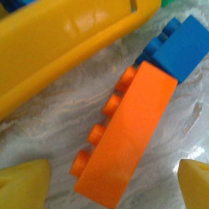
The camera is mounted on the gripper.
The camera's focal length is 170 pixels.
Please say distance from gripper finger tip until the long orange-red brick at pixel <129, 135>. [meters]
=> Distance is 0.03m.
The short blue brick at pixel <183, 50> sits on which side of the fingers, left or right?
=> Right, judging by the image.
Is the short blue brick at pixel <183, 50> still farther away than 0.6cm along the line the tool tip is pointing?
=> Yes
